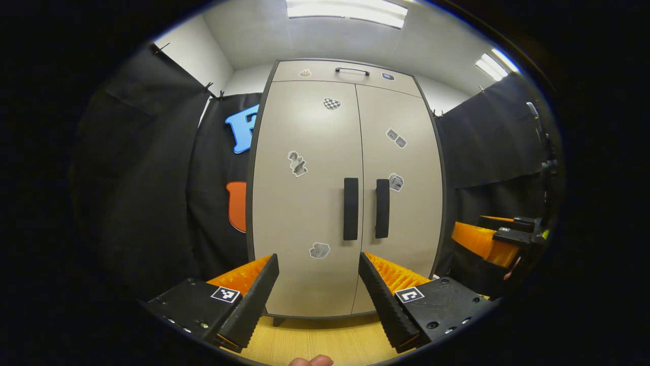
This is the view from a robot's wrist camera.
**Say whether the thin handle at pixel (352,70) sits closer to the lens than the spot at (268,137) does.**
Nope.

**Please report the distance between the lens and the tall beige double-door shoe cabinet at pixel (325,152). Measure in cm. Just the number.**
35.4

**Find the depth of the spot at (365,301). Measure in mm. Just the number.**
329

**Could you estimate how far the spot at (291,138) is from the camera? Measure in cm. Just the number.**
35.1

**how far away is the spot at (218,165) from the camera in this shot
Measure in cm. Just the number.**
73.6

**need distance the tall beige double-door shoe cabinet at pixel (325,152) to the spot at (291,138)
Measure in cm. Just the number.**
8.7

